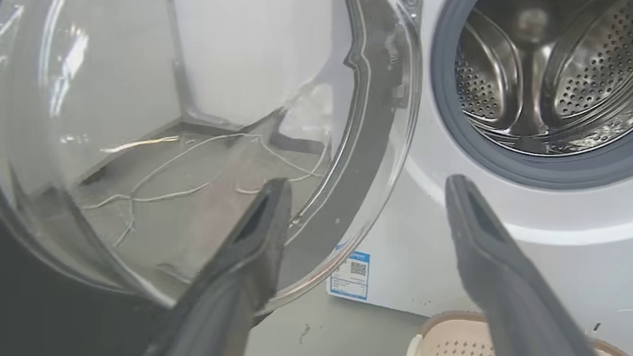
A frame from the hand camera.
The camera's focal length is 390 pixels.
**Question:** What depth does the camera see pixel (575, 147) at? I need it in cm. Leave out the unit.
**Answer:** 51.3

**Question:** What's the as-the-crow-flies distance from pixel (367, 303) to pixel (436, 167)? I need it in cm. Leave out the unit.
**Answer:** 32.8

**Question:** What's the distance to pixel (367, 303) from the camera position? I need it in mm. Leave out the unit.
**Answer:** 747

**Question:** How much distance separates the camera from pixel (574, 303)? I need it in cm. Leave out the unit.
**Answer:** 55.7

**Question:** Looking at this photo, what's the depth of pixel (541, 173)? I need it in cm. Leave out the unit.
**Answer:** 50.1

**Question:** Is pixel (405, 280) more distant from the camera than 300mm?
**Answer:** Yes.

